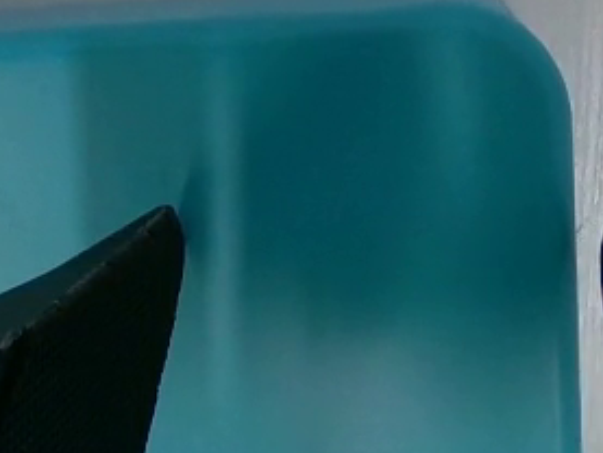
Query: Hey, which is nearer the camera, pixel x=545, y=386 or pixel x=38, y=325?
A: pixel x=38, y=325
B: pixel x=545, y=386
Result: A: pixel x=38, y=325
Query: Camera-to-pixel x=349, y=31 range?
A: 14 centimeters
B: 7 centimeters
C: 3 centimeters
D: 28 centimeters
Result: A: 14 centimeters
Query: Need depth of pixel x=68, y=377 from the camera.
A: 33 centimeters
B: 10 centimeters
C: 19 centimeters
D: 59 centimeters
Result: B: 10 centimeters
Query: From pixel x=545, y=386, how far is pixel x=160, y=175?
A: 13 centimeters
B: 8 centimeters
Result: B: 8 centimeters
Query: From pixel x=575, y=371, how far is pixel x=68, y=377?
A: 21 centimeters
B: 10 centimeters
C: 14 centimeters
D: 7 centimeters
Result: B: 10 centimeters
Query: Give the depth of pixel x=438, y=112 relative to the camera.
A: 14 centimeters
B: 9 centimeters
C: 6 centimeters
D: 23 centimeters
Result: A: 14 centimeters
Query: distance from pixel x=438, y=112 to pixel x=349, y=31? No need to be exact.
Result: 2 centimeters
